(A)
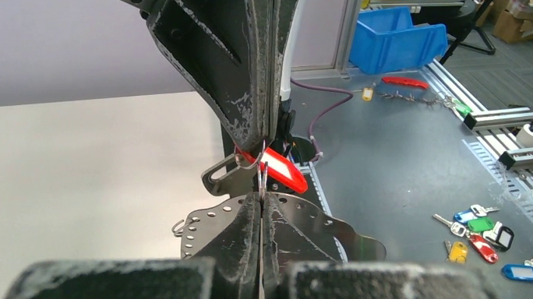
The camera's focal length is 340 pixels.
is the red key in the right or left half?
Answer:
right
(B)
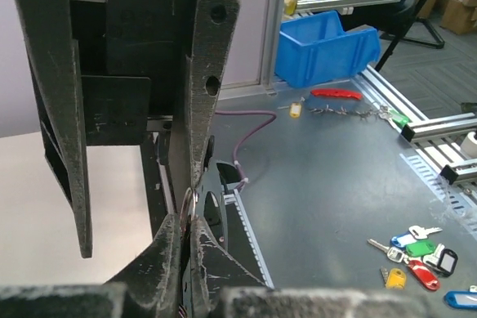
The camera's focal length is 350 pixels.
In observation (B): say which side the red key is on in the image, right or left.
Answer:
right
